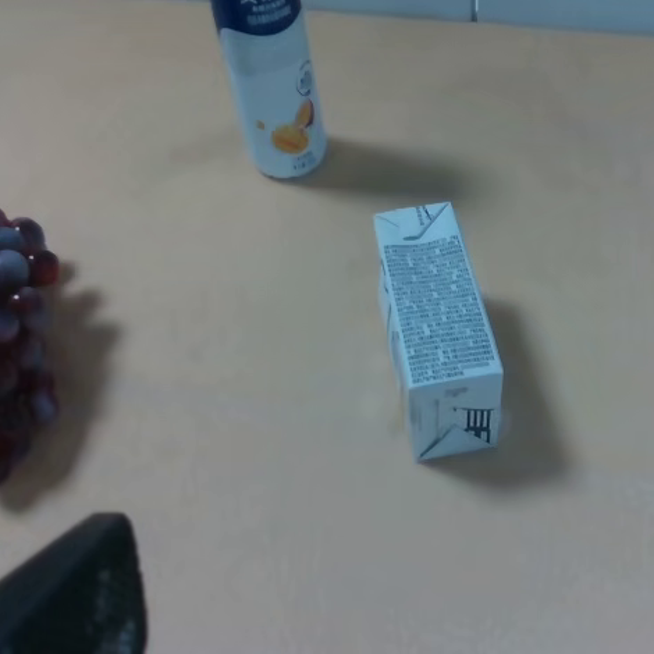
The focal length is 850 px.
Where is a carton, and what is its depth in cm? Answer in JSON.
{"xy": [445, 355], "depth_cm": 36.3}
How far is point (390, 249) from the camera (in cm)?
40.3
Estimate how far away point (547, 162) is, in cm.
54.0
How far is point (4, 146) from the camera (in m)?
0.558
